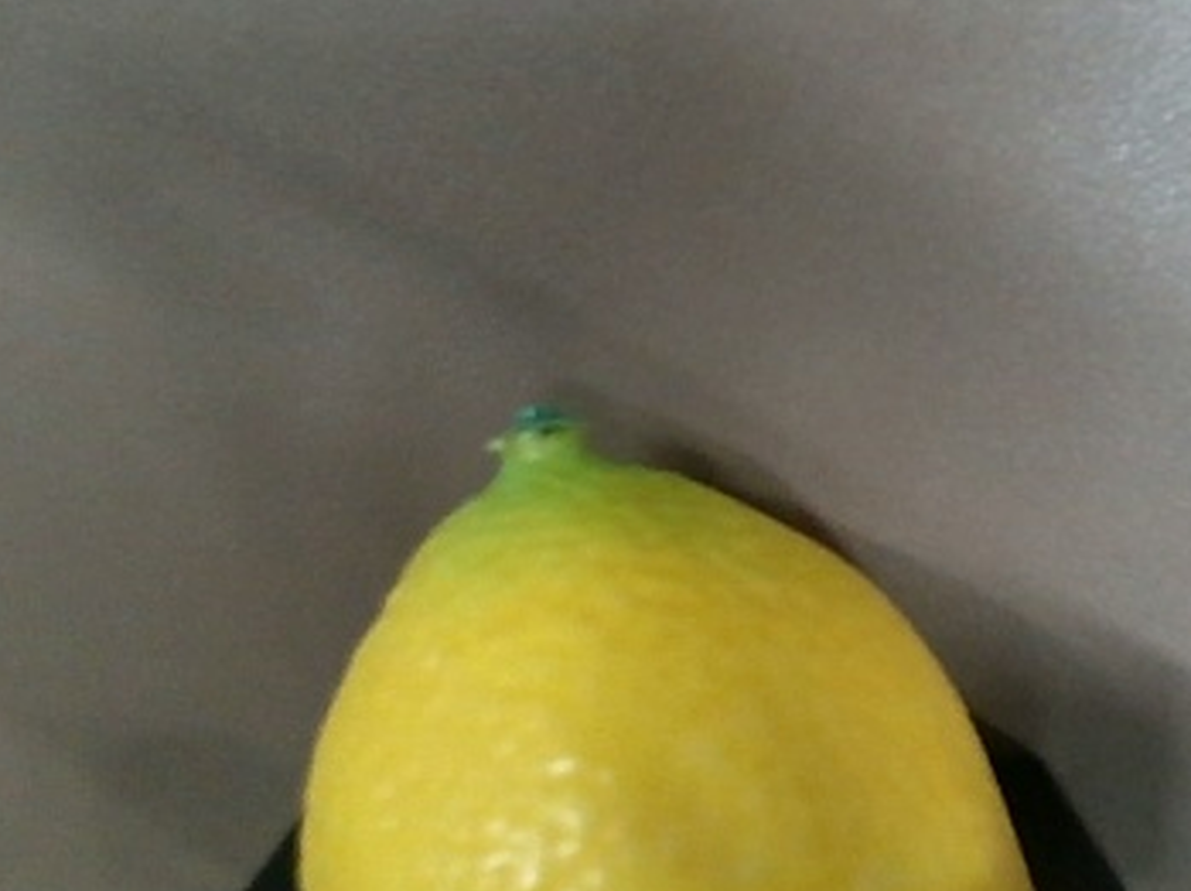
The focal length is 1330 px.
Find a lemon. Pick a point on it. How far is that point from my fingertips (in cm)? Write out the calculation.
Where the fingertips would meet: pixel (699, 793), depth ≈ 16.4 cm
Lemon: pixel (660, 855), depth ≈ 9.3 cm
Ahead = object depth - fingertip depth = 9.3 - 16.4 = -7.1 cm
Right of the fingertips ≈ 0.2 cm
Down from the fingertips ≈ -2.1 cm
Total distance = sqrt(ahead^2 + right^2 + down^2) = sqrt((-7.1)^2 + 0.2^2 + (-2.1)^2) = 7.4 cm
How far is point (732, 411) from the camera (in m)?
0.135
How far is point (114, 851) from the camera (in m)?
0.151
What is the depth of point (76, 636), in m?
0.146
